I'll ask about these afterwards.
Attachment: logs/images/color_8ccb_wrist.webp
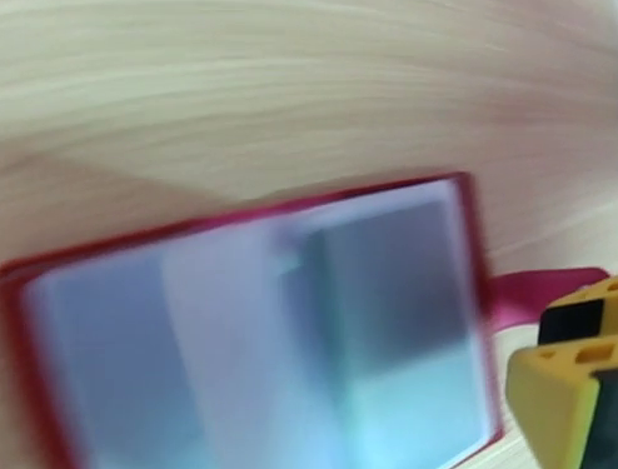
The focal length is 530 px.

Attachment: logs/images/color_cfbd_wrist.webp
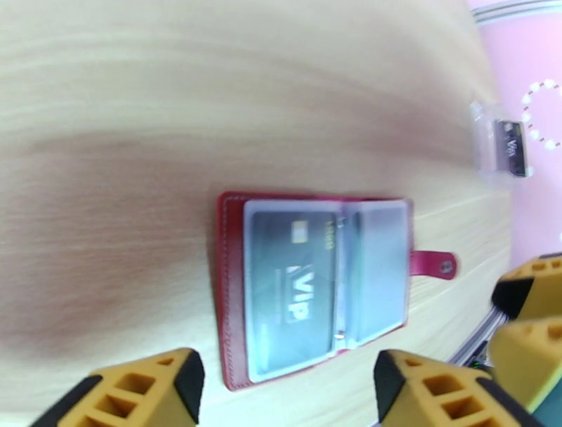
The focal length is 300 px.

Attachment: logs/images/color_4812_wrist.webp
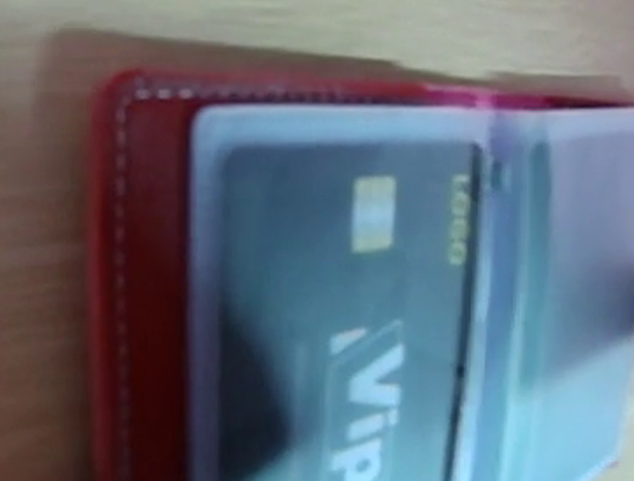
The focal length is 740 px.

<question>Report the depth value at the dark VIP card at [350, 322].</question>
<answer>About 109 mm</answer>
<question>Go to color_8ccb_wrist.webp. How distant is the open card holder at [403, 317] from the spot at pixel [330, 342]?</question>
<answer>About 27 mm</answer>
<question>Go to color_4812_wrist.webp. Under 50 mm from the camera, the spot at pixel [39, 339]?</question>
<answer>No</answer>
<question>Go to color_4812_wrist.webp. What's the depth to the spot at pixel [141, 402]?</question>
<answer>About 91 mm</answer>
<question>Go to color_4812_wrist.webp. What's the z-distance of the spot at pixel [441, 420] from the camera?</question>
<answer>About 127 mm</answer>
